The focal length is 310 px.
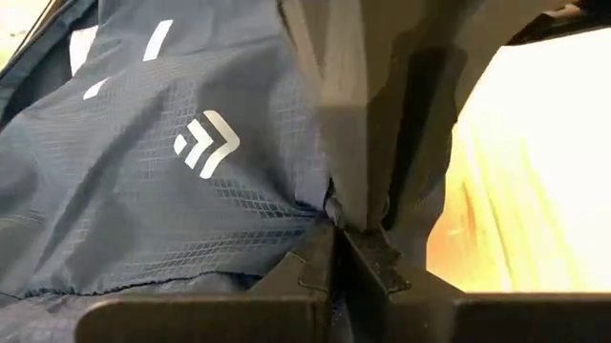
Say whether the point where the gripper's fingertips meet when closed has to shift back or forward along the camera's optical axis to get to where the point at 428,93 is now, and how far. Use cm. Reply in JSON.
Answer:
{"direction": "back", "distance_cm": 2.7}

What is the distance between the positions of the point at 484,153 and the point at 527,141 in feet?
0.096

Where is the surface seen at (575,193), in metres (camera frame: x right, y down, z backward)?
(0.163, 0.012, -0.186)

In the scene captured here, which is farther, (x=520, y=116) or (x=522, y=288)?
(x=520, y=116)

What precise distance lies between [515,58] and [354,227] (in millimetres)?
240

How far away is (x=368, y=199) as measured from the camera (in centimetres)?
8.7

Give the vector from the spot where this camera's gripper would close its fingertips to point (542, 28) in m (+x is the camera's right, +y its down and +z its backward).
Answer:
(0.084, -0.078, -0.013)

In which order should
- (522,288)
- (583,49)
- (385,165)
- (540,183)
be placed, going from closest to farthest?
(385,165) → (522,288) → (540,183) → (583,49)

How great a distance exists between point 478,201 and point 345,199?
14.8 centimetres

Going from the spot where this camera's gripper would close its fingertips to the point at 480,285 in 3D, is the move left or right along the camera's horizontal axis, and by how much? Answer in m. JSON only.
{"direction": "right", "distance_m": 0.089}

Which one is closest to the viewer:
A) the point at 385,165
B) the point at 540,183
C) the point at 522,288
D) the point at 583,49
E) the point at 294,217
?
the point at 385,165

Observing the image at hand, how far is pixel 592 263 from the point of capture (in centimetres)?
16.8

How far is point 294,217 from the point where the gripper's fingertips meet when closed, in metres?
0.019

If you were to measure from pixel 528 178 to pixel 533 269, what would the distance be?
0.058 meters

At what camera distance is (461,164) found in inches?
8.40

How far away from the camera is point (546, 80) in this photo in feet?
0.744

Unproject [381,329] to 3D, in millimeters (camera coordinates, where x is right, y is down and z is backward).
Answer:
(15, 31, -62)

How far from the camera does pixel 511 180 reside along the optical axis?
0.655 feet

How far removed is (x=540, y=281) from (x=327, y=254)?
0.162m

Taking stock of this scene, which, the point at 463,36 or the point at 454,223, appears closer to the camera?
the point at 463,36

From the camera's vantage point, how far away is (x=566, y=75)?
0.225 metres

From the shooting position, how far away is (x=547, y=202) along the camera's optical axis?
18.8 cm

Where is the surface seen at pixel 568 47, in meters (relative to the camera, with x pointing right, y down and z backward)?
(0.200, -0.098, -0.235)

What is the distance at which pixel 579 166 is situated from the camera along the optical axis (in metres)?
0.193

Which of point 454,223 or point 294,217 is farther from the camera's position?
point 454,223

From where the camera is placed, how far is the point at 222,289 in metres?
0.117

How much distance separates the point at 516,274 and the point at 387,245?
0.142m
